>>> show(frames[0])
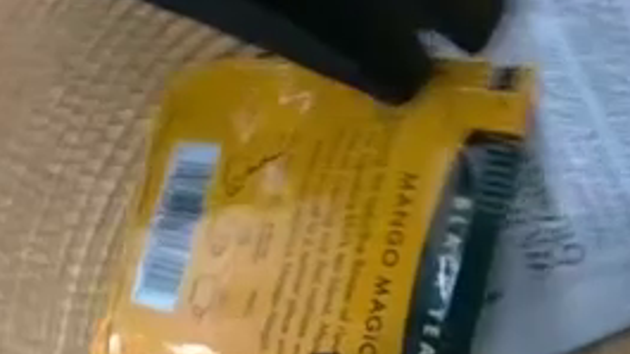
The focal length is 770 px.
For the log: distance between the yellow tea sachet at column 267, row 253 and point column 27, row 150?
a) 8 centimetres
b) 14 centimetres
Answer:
a) 8 centimetres
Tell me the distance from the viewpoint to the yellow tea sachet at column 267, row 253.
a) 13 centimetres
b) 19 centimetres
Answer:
a) 13 centimetres
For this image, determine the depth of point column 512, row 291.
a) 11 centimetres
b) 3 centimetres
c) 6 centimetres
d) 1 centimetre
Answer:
a) 11 centimetres
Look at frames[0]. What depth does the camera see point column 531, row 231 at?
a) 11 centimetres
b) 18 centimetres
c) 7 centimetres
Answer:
a) 11 centimetres
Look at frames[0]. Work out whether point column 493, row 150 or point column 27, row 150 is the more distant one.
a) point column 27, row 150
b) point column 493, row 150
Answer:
a) point column 27, row 150
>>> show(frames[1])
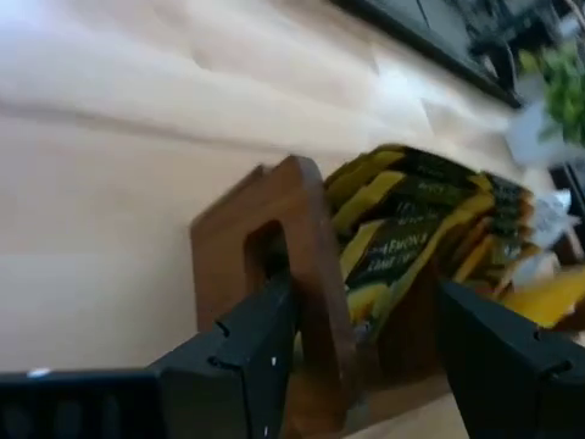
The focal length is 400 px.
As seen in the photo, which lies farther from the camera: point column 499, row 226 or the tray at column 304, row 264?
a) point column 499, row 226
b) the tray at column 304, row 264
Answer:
a) point column 499, row 226
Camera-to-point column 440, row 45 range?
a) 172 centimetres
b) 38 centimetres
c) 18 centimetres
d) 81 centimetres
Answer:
b) 38 centimetres
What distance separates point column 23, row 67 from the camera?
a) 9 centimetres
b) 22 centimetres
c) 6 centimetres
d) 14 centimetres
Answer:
d) 14 centimetres
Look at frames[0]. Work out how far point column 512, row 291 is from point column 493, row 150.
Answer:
2 centimetres
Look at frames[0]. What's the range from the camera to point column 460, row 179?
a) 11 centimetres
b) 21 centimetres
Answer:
a) 11 centimetres
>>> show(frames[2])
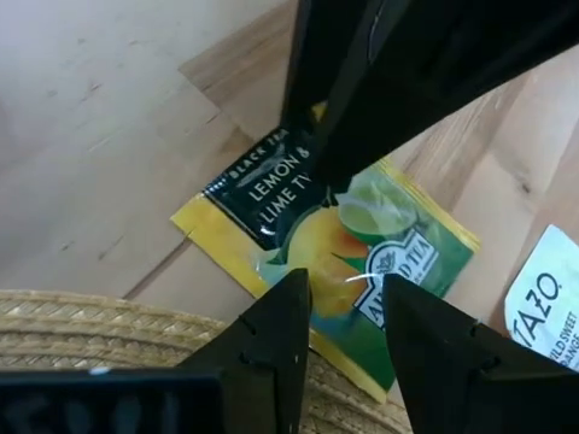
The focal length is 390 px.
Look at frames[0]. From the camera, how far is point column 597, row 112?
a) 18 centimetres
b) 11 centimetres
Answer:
b) 11 centimetres
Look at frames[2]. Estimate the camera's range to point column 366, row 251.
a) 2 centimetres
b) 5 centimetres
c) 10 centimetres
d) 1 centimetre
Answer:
c) 10 centimetres
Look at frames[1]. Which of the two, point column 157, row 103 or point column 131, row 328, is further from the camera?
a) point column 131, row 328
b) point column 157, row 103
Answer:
b) point column 157, row 103
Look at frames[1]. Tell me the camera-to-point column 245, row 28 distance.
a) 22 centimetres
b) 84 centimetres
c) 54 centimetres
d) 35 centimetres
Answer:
a) 22 centimetres
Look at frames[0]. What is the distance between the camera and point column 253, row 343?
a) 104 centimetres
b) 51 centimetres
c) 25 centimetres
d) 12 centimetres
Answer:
d) 12 centimetres
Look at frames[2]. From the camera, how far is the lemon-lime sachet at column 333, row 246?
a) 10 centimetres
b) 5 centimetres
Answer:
a) 10 centimetres
